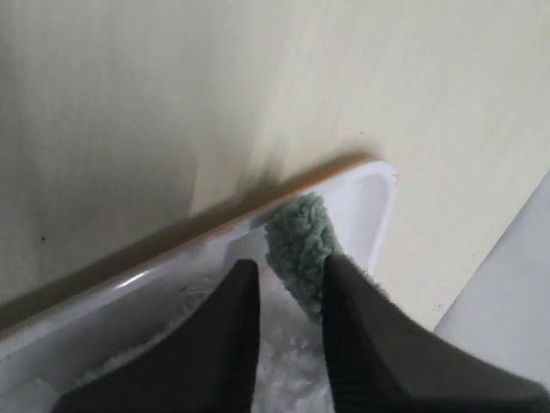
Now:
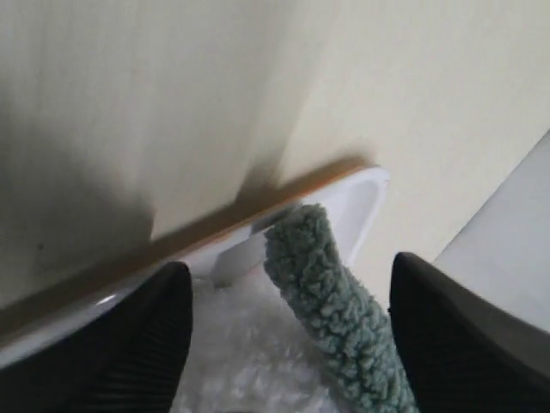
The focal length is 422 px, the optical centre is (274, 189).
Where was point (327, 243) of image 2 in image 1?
[324, 229]
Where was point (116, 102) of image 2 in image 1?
[97, 94]
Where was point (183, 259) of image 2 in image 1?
[184, 253]
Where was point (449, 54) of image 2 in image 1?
[445, 41]
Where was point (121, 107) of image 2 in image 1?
[102, 98]
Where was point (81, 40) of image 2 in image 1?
[56, 34]
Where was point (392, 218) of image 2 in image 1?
[414, 219]
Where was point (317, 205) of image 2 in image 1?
[312, 193]
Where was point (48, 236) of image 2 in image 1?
[47, 227]
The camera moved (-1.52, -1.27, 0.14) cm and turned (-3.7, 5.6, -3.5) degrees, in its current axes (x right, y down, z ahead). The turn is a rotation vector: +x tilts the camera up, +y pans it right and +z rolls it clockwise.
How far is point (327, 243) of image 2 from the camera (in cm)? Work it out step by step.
In image 1: (324, 229)
Lens distortion: small
With the camera's turn undone = (324, 229) rotated by (3.7, -5.6, 3.5) degrees = (281, 203)
Shift in x = 281 − 327 = -46 px
Pixels from centre = 281 − 274 = 7 px
Depth = (focal length × move right − pixels from centre × move ahead) ÷ shift = (422 × (-1.52) − 7 × 0.14) ÷ (-46) = (-641.44 − 0.98) ÷ (-46) = -642.42 ÷ (-46) = 14.0 cm
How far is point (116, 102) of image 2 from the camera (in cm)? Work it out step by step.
In image 1: (97, 94)
Lens distortion: small
With the camera's turn undone = (97, 94) rotated by (3.7, -5.6, 3.5) degrees = (50, 47)
Shift in x = 50 − 116 = -66 px
Pixels from centre = 50 − 274 = -224 px
Depth = (focal length × move right − pixels from centre × move ahead) ÷ shift = (422 × (-1.52) − (-224) × 0.14) ÷ (-66) = (-641.44 − (-31.36)) ÷ (-66) = -610.08 ÷ (-66) = 9.2 cm
